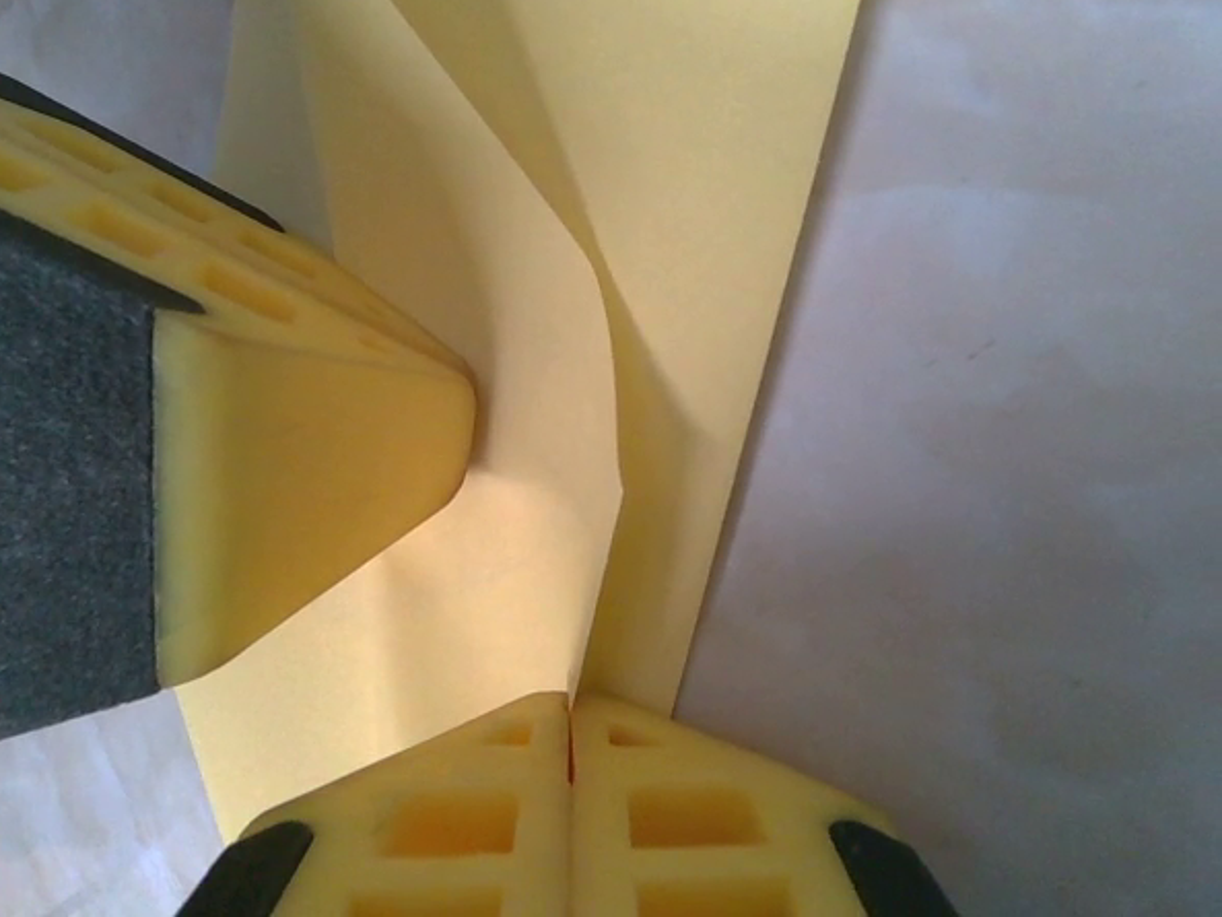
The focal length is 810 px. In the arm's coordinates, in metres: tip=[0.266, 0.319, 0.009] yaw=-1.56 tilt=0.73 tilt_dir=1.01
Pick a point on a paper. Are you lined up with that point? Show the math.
Paper: at (668, 176)
Spot straight below the gripper: (576, 732)
Error right in the picture ≈ 0.012 m
Error up in the picture ≈ 0.062 m
Picture right, in the arm's axes = (cos(yaw), sin(yaw)) = (cos(-1.56), sin(-1.56)) = (0.011, -1.000)
Picture up, in the arm's axes = (-sin(yaw), cos(yaw)) = (1.000, 0.011)
Move = error right * picture right + error up * picture up = 0.012 * (0.011, -1.000) + 0.062 * (1.000, 0.011) = (0.062, -0.011) m
Goal = tip + move = (0.266, 0.319) + (0.062, -0.011) = (0.328, 0.308) m
Distance to move = sqrt(0.062^2 + (-0.011)^2) = 0.063 m
Lined up (within 0.02 m)? 0.063 >= 0.02, so no
